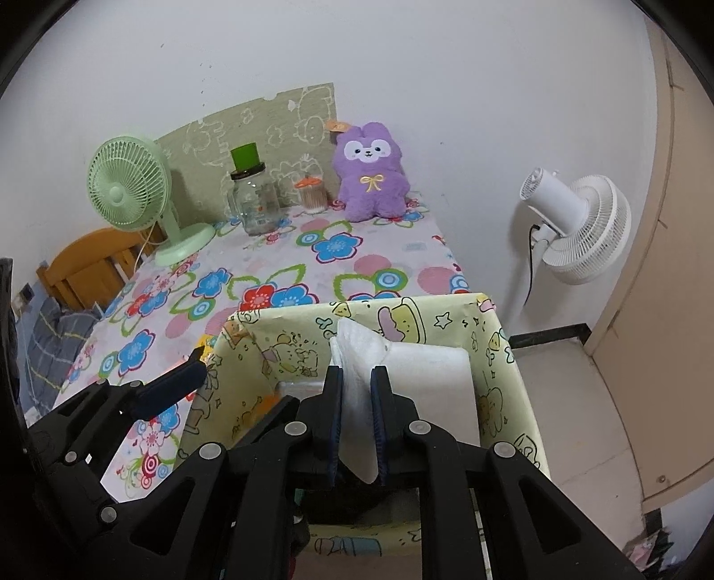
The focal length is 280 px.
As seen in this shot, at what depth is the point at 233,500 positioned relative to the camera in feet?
0.198

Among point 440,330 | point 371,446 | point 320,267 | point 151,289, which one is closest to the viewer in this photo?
point 371,446

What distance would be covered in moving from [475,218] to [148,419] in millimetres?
757

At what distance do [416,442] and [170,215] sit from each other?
2.190 feet

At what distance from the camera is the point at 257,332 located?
202mm

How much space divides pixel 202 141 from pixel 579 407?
1577 mm

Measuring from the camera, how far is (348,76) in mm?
428

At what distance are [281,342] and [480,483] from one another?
176 millimetres

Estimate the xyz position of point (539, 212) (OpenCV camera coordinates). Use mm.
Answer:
(405, -204, 477)

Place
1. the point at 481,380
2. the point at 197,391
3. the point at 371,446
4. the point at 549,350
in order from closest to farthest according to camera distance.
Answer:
1. the point at 371,446
2. the point at 197,391
3. the point at 481,380
4. the point at 549,350

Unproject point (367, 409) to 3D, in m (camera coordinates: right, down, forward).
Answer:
(0.006, 0.050, 0.126)

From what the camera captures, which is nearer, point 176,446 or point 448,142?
point 176,446

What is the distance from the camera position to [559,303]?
2.893ft

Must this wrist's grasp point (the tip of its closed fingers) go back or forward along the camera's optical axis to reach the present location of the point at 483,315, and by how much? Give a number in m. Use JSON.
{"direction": "forward", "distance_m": 0.044}

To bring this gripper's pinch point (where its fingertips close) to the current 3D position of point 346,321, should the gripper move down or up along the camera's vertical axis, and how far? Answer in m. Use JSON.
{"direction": "up", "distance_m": 0.028}

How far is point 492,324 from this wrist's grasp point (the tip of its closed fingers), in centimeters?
9.7

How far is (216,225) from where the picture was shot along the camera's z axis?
2.050ft

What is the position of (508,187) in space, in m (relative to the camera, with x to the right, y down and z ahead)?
(0.400, -0.308, 0.587)

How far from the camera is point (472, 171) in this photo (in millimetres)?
568

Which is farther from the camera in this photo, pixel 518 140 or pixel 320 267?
pixel 518 140

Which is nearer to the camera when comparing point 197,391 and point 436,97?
point 197,391

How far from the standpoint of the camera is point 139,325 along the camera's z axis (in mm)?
368

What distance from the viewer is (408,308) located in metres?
0.185

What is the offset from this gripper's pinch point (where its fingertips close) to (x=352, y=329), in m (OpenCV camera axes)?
(-0.002, -0.024, 0.015)

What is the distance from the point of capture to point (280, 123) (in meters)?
0.494

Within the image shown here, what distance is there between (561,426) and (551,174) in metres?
0.930

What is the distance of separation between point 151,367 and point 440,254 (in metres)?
0.450
